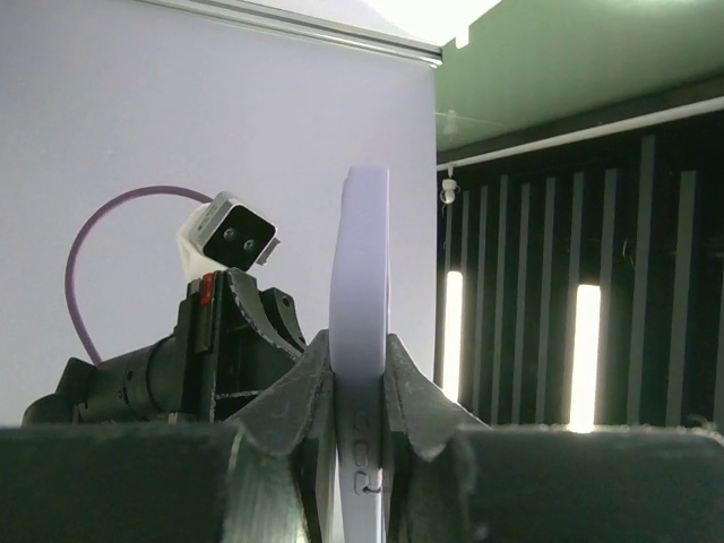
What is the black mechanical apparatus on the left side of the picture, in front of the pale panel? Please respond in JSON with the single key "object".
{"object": "robot arm"}
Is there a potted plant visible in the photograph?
No, there is no potted plant visible in the photograph.
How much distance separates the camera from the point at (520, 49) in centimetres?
about 155 centimetres
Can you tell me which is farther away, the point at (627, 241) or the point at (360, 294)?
the point at (627, 241)
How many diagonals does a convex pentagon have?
A convex pentagon has five diagonals.
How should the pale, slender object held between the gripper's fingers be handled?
It should be held with a steady, moderate grip so that it neither slips nor is crushed.
